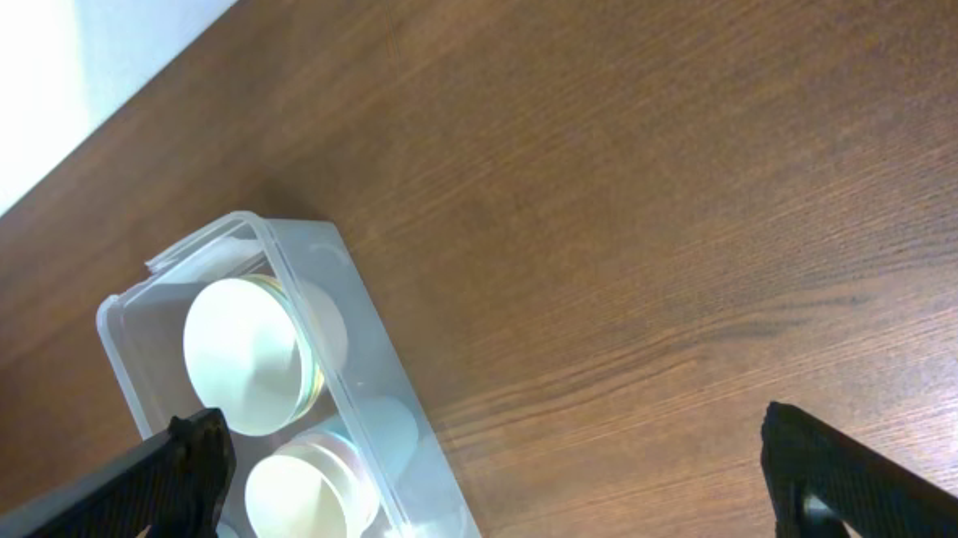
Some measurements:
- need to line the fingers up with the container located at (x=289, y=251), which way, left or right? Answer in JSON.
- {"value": "left"}
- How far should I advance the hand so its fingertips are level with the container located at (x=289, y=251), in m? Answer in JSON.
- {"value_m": 0.249}
